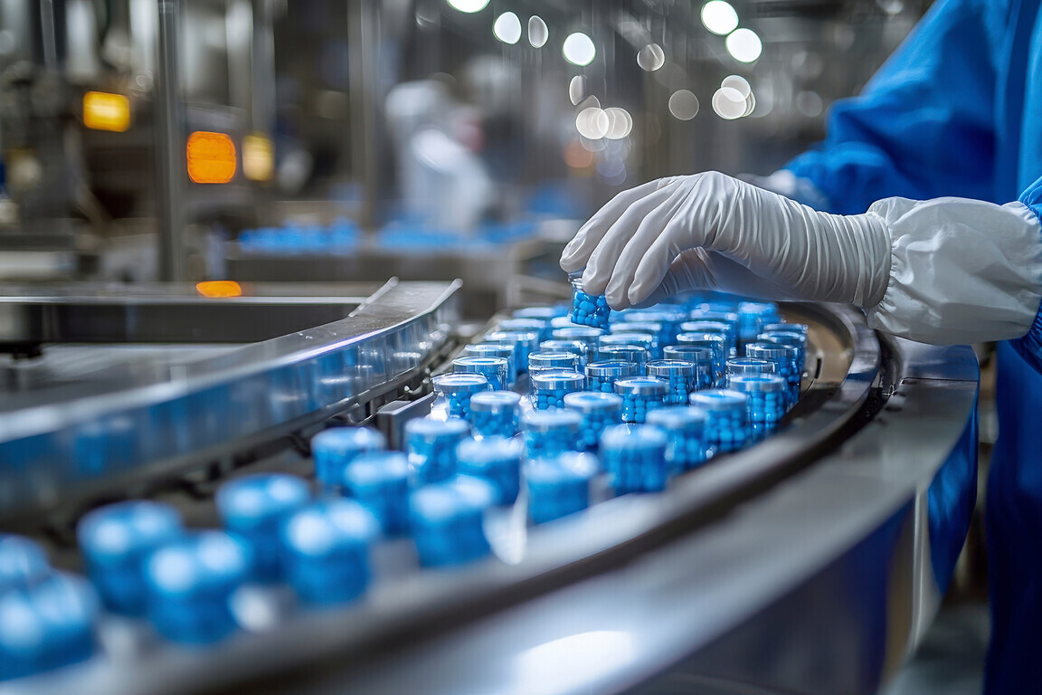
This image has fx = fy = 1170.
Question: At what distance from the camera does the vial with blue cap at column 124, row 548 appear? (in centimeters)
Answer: 41.6 centimetres

